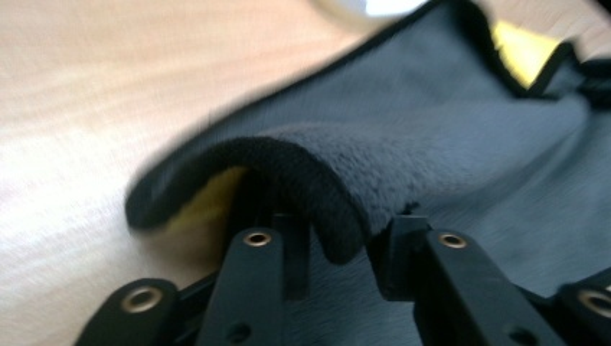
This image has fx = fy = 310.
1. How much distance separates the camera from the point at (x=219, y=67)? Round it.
Depth: 17 centimeters.
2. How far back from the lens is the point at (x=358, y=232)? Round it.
8 centimeters from the camera.
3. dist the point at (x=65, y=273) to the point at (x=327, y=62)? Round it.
About 17 centimeters.
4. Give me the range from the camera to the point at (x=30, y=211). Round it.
I'd say 11 centimeters.
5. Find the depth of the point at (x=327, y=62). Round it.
It's about 20 centimeters away.
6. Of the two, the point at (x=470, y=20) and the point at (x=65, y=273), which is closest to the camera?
the point at (x=65, y=273)
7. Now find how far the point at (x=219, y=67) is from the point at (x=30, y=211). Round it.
I get 10 centimeters.
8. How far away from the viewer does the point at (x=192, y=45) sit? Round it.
Around 17 centimeters.
